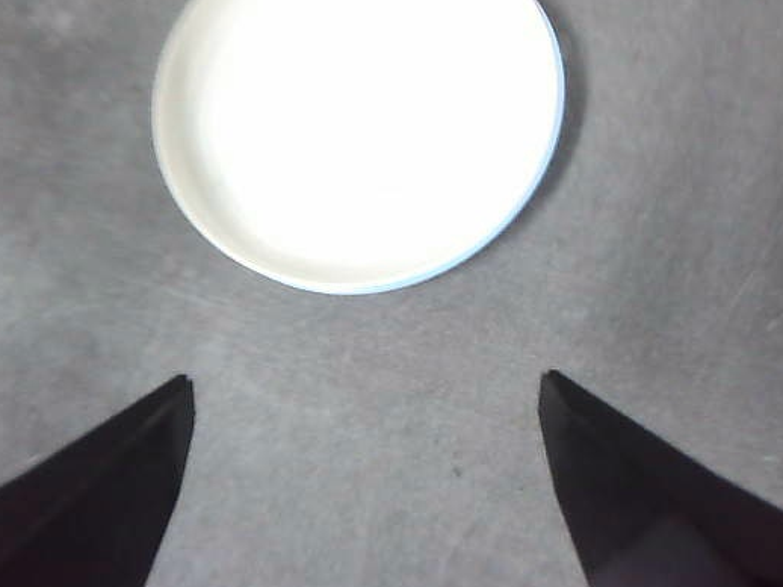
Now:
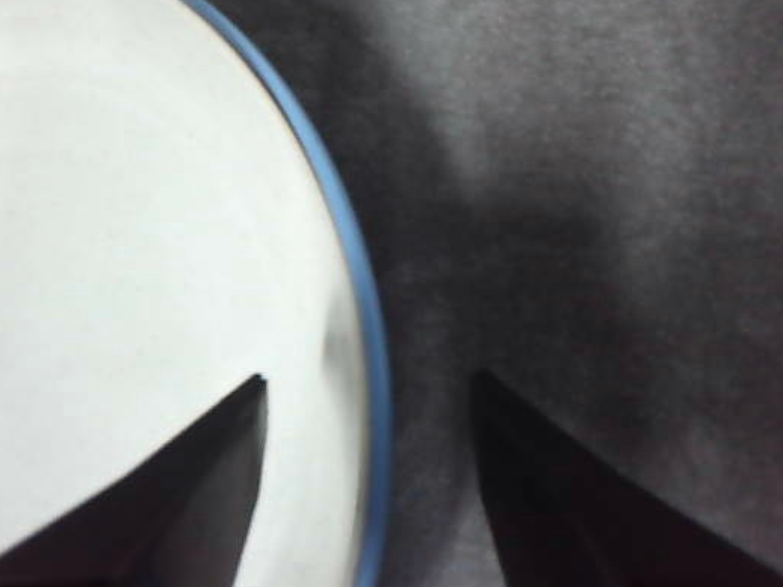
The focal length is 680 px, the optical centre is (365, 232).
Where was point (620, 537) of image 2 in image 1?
on the gripper
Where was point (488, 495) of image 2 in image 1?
on the gripper
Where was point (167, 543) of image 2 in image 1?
on the gripper
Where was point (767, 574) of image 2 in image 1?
on the gripper
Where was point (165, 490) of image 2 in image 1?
on the gripper
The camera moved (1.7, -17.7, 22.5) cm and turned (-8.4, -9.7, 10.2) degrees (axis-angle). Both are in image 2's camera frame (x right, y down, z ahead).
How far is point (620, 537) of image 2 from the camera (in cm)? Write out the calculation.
Match in image 1: it moves with the camera, so can't triangulate
Depth by eye ≈ 7.2 cm
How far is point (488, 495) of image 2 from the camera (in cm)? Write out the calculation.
Match in image 1: it moves with the camera, so can't triangulate
Depth by eye ≈ 10.9 cm
